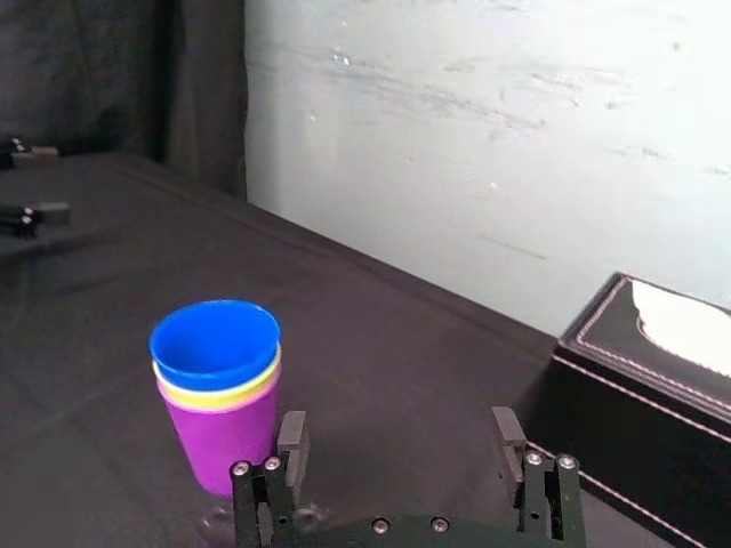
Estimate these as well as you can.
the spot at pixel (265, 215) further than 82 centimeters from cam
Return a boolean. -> False
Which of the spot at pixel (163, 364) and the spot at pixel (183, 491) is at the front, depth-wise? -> The spot at pixel (163, 364)
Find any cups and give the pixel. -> (226, 440)
